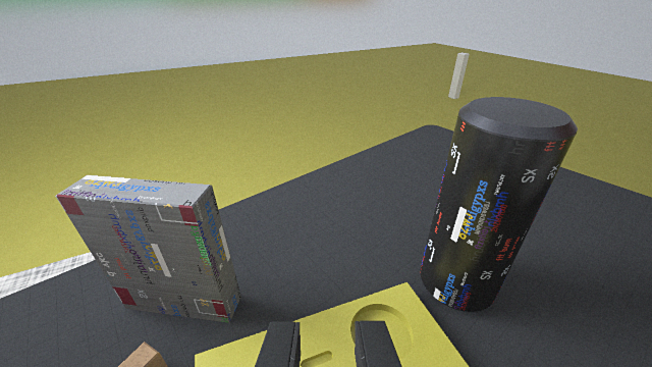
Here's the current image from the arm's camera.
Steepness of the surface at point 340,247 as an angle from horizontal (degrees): 0°
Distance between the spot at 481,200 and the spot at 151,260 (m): 0.187 m
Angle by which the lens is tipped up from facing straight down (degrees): 57°
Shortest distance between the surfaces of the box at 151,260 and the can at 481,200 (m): 0.133 m
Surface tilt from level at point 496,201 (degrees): 90°
